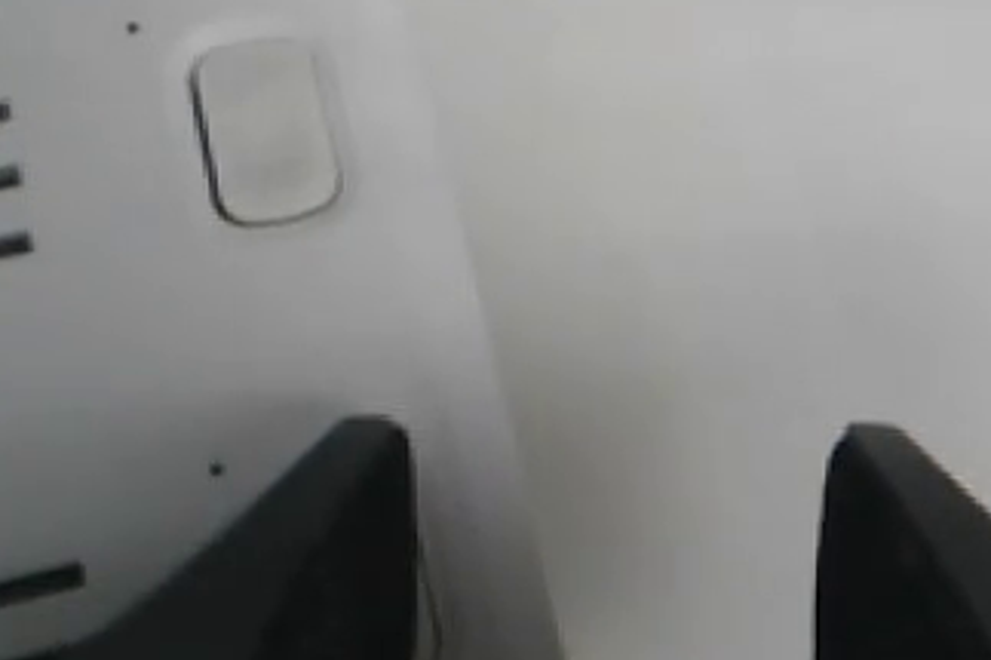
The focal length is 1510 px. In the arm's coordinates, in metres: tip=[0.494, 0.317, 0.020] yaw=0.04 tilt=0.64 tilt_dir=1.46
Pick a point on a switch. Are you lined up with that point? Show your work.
Switch: at (256, 90)
Spot straight below the gripper: (561, 613)
Gap right in the picture ≈ -0.033 m
Gap up in the picture ≈ 0.047 m
Picture right, in the arm's axes = (cos(yaw), sin(yaw)) = (cos(0.04), sin(0.04)) = (0.999, 0.040)
Picture up, in the arm's axes = (-sin(yaw), cos(yaw)) = (-0.040, 0.999)
Move = gap right × picture right + gap up × picture up = -0.033 × (0.999, 0.040) + 0.047 × (-0.040, 0.999) = (-0.035, 0.046) m
Target = tip + move = (0.494, 0.317) + (-0.035, 0.046) = (0.459, 0.363) m
Distance to move = √((-0.035)² + 0.046²) = 0.058 m
Lined up (within 0.02 m)? 0.058 ≥ 0.02, so no
